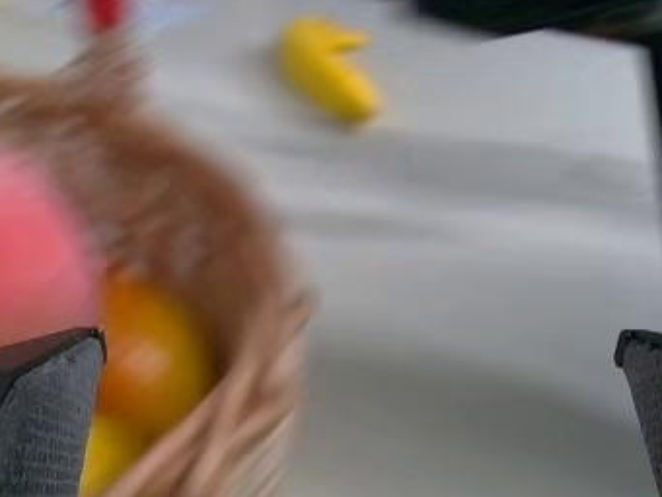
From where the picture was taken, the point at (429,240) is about 39 cm away.
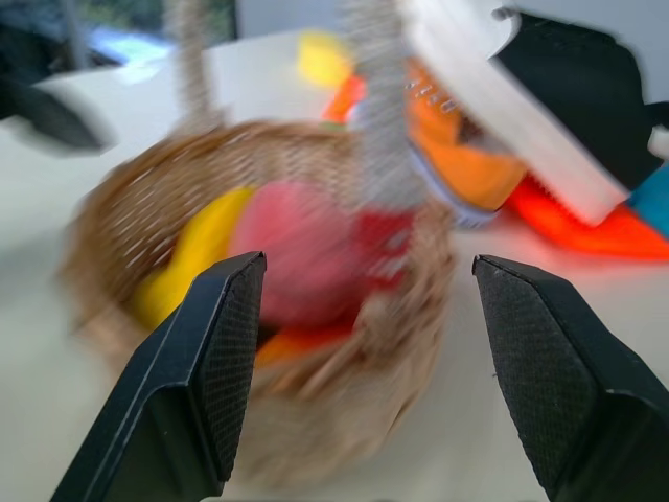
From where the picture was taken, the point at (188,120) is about 25 cm away.
